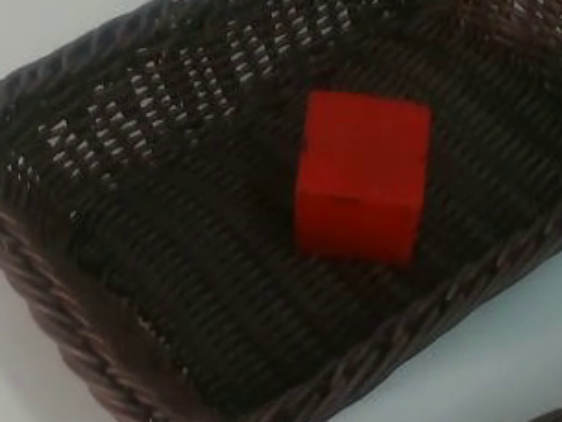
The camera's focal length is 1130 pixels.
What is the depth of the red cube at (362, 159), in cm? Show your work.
True span ≈ 6.5 cm
Opposite edges: (353, 257), (369, 97)
Span in pixels = √((369 − 353)² + (257 − 97)²) = 161 px
Depth = focal length × true span ÷ span in pixels = 1130 × 6.5 ÷ 161 = 45.6 cm
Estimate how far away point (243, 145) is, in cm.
51.0
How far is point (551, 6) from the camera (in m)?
0.522
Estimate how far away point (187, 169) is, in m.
0.501
